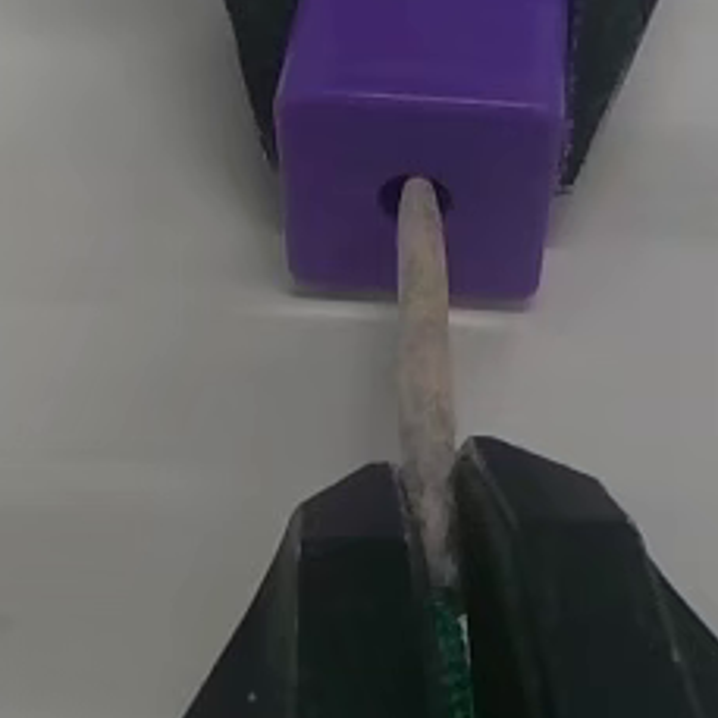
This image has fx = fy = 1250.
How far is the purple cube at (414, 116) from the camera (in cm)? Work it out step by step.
Actual size ≈ 2.8 cm
Edge pixels: (277, 109), (565, 124)
Size in the image = √((565 - 277)² + (124 - 109)²) = 288 px
Depth = focal length × actual size / size in the image = 1250 × 2.8 / 288 = 12.2 cm
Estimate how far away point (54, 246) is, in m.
0.15
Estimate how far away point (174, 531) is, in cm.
12.4
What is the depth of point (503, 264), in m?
0.13
